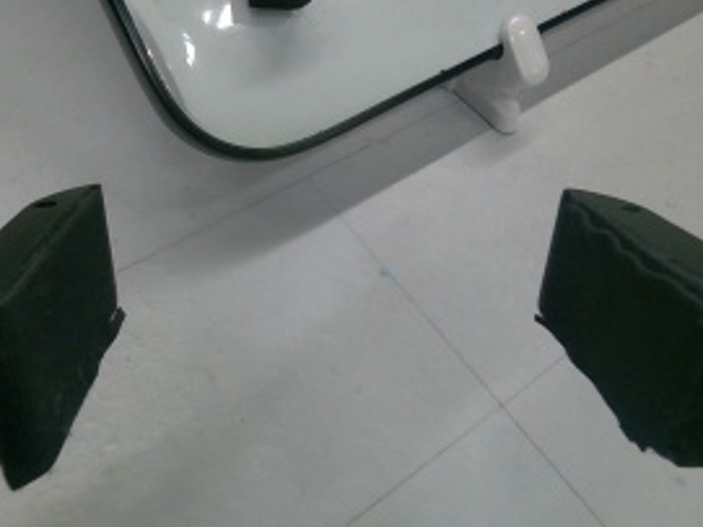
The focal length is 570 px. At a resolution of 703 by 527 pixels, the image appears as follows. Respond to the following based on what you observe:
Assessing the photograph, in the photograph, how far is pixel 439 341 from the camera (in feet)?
0.536

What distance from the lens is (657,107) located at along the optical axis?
228 millimetres

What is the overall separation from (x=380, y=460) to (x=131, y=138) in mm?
131

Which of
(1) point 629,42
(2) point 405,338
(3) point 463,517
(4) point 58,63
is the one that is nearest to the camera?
(3) point 463,517

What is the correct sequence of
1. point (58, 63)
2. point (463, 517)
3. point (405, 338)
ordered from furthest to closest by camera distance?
point (58, 63) → point (405, 338) → point (463, 517)

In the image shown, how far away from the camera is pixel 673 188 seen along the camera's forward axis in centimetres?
20.7

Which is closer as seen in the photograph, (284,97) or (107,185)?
(284,97)

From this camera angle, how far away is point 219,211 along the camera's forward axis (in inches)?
6.90

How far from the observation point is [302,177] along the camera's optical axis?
18.7 cm

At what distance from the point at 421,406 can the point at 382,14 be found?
110 millimetres

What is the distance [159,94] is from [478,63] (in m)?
0.101

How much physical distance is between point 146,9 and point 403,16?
0.242ft

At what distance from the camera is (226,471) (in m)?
0.136

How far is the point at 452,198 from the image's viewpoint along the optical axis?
19.1cm

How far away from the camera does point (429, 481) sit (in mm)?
143

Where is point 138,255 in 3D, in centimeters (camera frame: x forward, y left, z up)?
(16.3, 6.4, 0.2)

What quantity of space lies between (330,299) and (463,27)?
93 millimetres

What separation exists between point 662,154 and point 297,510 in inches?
7.03

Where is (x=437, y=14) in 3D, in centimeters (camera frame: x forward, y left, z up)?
(17.2, -2.5, 7.4)

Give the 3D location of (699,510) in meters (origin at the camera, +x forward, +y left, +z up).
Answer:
(0.150, -0.088, -0.063)

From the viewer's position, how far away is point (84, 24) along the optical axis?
21.2 cm

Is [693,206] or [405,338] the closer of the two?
[405,338]
